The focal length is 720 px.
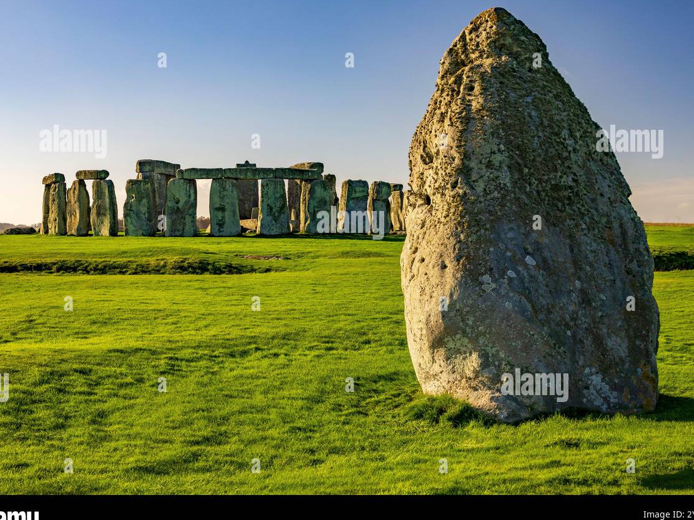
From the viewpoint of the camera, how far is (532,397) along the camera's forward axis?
8.07 m

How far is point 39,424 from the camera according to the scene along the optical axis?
833cm

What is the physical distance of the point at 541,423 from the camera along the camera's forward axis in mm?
7865

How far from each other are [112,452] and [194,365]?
369 centimetres

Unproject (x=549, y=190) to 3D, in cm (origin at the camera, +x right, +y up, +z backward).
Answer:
(240, 83, -848)

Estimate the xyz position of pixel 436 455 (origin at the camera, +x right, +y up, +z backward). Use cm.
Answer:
(90, -198, -728)

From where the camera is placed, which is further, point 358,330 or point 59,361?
point 358,330

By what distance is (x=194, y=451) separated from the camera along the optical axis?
24.9 feet

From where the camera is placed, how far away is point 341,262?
26.1 meters

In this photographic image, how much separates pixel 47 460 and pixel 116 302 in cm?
1010

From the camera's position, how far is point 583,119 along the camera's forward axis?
29.3 feet

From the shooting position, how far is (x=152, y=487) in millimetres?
6524

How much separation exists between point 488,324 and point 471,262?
73 centimetres

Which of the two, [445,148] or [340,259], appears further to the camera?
[340,259]

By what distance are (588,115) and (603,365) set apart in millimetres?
3154

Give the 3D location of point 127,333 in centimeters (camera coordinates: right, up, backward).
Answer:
(-417, -139, -1369)

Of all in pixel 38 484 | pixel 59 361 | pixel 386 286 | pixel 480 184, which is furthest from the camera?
pixel 386 286

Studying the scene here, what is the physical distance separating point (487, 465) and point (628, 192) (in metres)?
4.12

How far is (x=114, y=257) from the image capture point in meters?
25.8

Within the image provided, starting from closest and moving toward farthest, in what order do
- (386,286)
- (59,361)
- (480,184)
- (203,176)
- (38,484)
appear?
(38,484) < (480,184) < (59,361) < (386,286) < (203,176)

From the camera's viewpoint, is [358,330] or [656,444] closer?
[656,444]

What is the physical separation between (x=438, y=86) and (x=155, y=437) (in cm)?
564

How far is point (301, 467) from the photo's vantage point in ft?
23.3
